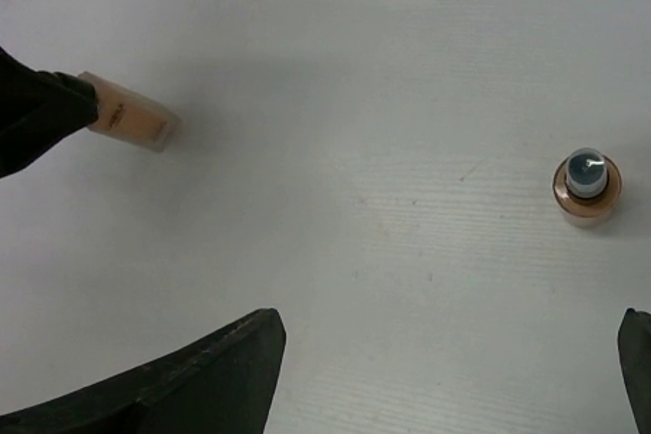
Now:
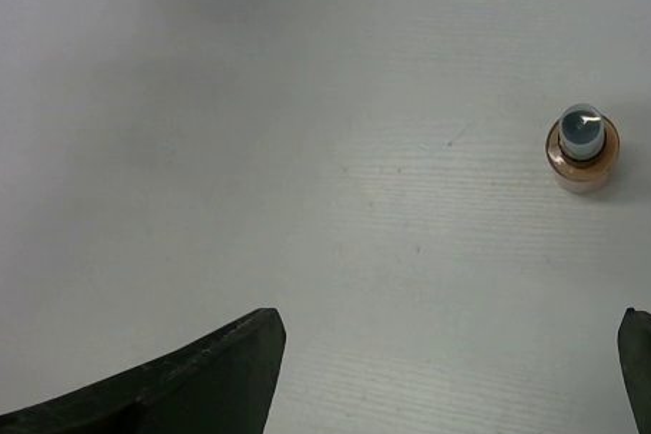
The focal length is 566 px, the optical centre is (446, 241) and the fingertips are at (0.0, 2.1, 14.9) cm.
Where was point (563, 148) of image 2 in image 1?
[569, 186]
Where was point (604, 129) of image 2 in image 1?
[607, 171]
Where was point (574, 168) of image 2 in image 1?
[579, 205]
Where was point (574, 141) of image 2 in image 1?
[579, 181]
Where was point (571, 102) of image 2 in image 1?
[577, 145]
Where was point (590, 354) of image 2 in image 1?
[592, 378]
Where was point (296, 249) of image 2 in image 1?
[314, 275]
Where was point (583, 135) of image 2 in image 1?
[587, 176]
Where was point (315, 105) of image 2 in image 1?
[336, 141]
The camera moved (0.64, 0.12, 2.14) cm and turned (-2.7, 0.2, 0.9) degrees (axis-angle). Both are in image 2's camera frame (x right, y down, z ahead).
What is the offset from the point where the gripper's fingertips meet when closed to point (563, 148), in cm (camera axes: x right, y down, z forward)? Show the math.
In image 1: (569, 186)
Lens distortion: small
Without the rotation = (569, 186) rotated by (2.7, -0.2, -0.9) degrees = (567, 157)
Disparity in y = 157 - 148 = 9 px, too small to triangulate
Depth ~ 25.9 cm
Right of the camera = (x - centre x) * depth / focal length = (563 - 446) * 25.9 / 566 = 5.4 cm
Down from the camera = (y - centre y) * depth / focal length = (148 - 241) * 25.9 / 566 = -4.3 cm
Offset = (right, down, depth) - fingertips = (5.4, -4.3, 25.9) - (0.0, 2.1, 14.9) = (5.4, -6.4, 11.0) cm
If I closed now, would that point be between the fingertips? no
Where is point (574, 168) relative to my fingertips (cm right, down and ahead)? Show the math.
In image 1: (579, 205)
Lens distortion: small
Without the rotation = (579, 205) rotated by (2.7, -0.2, -0.9) degrees = (577, 176)
Disparity in y = 176 - 168 = 8 px, too small to triangulate
Depth ~ 27.6 cm
Right of the camera = (x - centre x) * depth / focal length = (574 - 446) * 27.6 / 566 = 6.2 cm
Down from the camera = (y - centre y) * depth / focal length = (168 - 241) * 27.6 / 566 = -3.6 cm
Offset = (right, down, depth) - fingertips = (6.2, -3.6, 27.6) - (0.0, 2.1, 14.9) = (6.2, -5.7, 12.7) cm
If I closed now, would that point be between the fingertips? no
